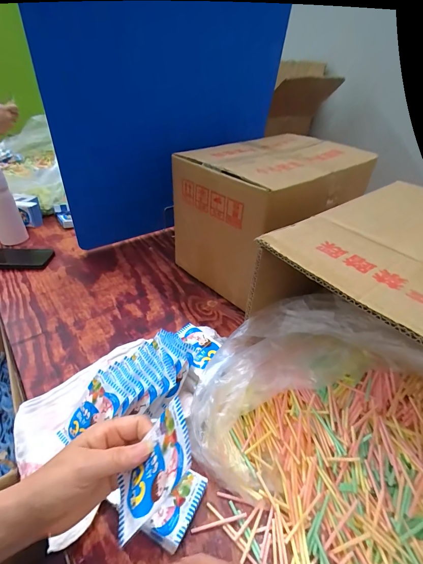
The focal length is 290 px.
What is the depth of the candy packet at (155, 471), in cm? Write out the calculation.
Opposite edges: (176, 396), (121, 546)
Real size ~ 13.8 cm
Apparent size = sqrt((176 - 121)**2 + (546 - 396)**2) = 160 px
Depth = focal length * real size / apparent size = 290 * 13.8 / 160 = 25.0 cm
